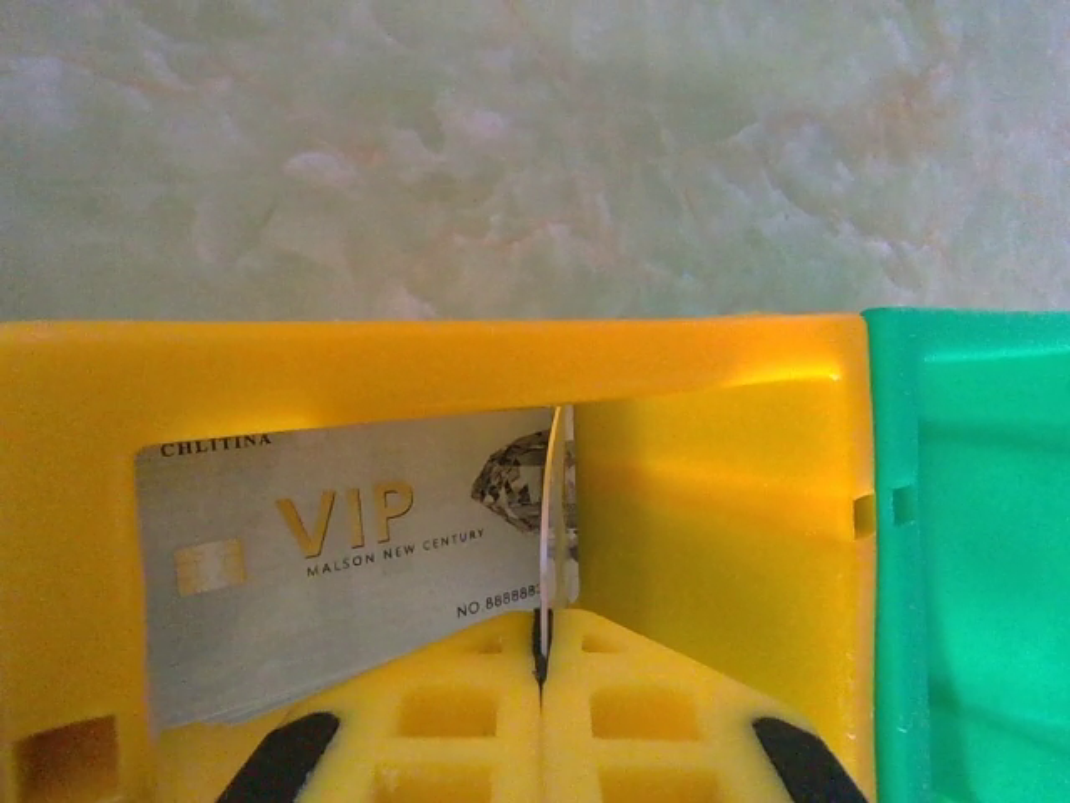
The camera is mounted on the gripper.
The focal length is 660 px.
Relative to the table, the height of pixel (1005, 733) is 5 cm.
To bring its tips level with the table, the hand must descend 6 cm.
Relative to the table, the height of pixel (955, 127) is 0 cm.
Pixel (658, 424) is 4 cm above the table.
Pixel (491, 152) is 0 cm above the table.
